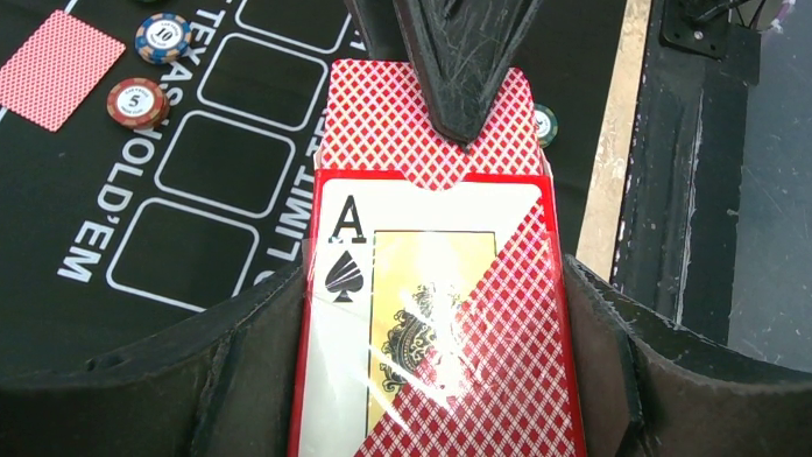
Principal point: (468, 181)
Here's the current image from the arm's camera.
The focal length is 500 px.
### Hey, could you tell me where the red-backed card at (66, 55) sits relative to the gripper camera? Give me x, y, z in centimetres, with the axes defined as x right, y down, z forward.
-32.8, -10.3, 40.4

